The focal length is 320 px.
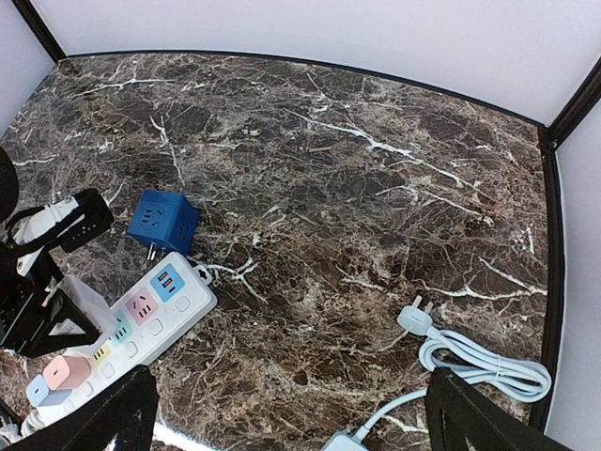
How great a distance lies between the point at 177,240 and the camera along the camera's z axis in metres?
0.35

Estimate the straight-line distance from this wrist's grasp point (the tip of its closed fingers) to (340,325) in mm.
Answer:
258

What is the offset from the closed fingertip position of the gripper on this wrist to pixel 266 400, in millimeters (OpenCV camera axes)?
(-28, 136, 219)

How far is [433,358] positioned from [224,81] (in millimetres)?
511

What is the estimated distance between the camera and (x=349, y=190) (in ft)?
1.33

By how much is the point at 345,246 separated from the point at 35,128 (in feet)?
2.24

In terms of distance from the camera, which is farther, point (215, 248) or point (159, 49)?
point (159, 49)

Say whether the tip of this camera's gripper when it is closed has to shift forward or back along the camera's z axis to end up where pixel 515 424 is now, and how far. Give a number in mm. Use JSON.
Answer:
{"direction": "back", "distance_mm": 39}

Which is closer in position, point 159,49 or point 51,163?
point 51,163

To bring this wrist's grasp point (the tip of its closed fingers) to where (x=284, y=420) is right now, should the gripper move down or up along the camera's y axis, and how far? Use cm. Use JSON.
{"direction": "down", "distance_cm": 15.6}

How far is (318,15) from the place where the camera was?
0.44m

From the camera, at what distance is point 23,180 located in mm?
469

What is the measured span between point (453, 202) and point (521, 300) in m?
0.16

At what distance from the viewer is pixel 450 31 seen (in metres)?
0.39

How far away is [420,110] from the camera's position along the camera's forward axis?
0.45 metres

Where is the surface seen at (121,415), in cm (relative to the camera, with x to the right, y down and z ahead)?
(-4.7, 5.2, 7.0)

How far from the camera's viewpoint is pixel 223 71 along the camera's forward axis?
51.5 centimetres

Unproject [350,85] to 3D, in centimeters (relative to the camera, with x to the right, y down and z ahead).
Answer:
(9.4, -22.4, 47.7)

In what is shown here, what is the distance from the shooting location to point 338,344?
0.33 metres

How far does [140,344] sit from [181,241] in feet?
0.42

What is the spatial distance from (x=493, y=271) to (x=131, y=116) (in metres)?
0.60

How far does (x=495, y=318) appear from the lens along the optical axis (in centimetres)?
32.4

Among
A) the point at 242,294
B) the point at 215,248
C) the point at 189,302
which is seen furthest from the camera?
the point at 215,248

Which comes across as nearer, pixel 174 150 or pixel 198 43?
pixel 174 150

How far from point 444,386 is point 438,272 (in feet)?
0.99

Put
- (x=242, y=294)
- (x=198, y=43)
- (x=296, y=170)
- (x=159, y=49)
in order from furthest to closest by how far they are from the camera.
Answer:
1. (x=159, y=49)
2. (x=198, y=43)
3. (x=296, y=170)
4. (x=242, y=294)

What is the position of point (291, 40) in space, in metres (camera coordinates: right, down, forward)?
(-0.001, -0.328, 0.507)
